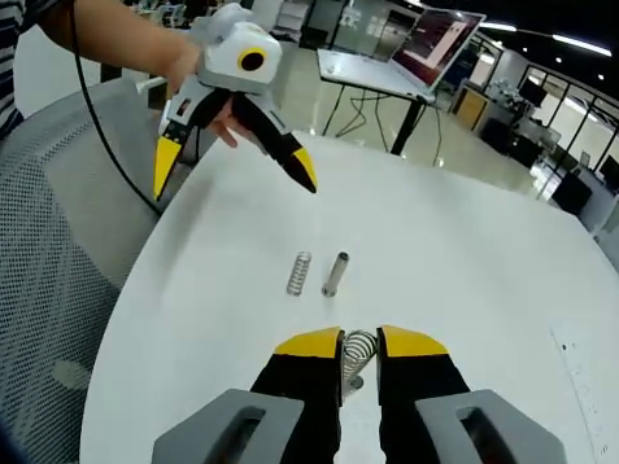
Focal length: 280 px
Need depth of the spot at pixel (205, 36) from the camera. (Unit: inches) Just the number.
7.8
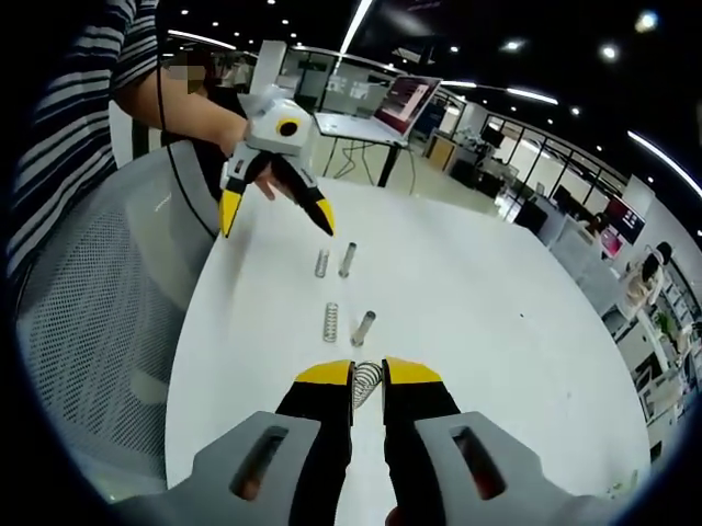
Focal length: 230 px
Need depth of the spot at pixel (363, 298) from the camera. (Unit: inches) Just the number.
13.0
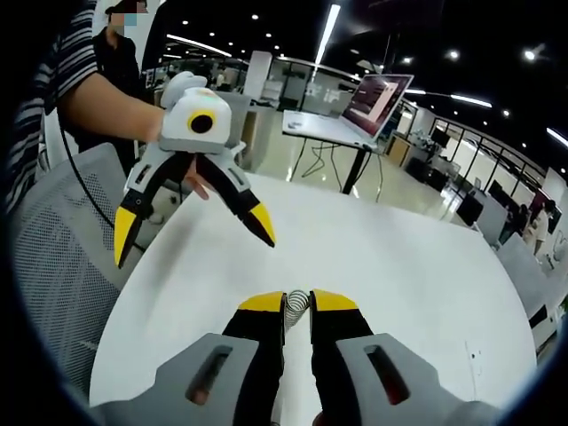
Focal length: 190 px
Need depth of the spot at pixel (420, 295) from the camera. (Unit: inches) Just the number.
10.5
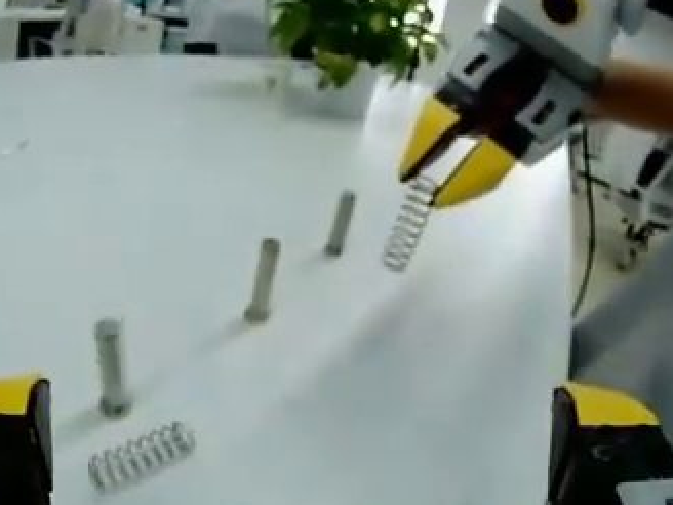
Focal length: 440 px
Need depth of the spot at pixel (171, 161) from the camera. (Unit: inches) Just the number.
18.8
